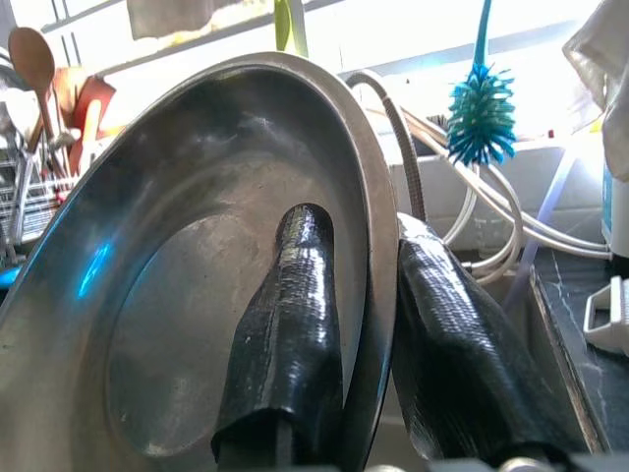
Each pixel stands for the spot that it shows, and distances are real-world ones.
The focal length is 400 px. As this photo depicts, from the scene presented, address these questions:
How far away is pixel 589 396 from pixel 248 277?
0.673ft

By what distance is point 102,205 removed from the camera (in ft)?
0.66

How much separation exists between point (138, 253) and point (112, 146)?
55mm

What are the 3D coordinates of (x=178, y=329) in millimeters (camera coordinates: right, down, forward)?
(-55, 40, 158)

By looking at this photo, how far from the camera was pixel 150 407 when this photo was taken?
0.15 meters

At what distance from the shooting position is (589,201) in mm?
430

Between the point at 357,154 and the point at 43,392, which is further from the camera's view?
the point at 43,392

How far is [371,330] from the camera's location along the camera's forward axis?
69 mm

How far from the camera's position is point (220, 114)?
16.9 centimetres

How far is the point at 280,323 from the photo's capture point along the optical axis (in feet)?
0.20

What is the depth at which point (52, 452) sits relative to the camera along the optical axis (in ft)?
0.50

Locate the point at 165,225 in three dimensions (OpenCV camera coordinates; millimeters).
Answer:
(-74, -2, 193)

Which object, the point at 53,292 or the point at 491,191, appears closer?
the point at 53,292

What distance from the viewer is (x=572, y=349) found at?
0.851 feet

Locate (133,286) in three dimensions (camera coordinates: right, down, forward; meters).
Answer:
(-0.089, 0.028, 0.190)

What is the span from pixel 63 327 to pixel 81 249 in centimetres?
3.9

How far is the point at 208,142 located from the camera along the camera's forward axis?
180mm

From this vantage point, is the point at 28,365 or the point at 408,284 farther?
the point at 28,365

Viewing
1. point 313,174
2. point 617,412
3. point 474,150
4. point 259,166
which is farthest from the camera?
point 474,150

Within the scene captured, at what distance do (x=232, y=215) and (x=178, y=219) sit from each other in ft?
0.13

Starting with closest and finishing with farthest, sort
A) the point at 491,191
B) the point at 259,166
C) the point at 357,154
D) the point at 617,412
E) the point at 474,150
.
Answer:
the point at 357,154 → the point at 259,166 → the point at 617,412 → the point at 474,150 → the point at 491,191

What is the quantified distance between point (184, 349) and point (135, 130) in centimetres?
10.7

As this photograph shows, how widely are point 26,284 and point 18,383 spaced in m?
0.04
